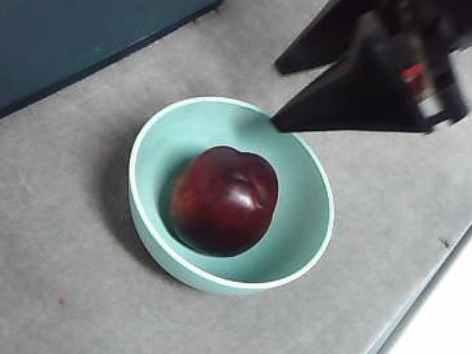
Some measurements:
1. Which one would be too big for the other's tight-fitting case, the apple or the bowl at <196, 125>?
the bowl
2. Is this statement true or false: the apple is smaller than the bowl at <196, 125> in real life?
true
